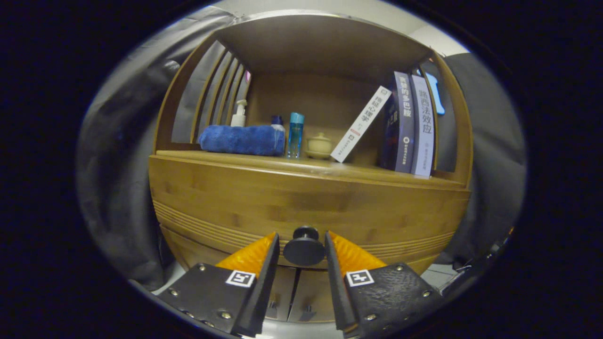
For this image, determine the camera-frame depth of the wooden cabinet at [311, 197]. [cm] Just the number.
14.5
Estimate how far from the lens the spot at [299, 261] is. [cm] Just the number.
12.1
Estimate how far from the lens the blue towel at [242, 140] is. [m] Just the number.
0.250
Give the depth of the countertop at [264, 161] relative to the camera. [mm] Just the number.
156
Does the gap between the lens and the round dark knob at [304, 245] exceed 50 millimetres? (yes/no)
Yes.
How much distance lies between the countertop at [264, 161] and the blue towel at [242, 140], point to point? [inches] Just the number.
5.1
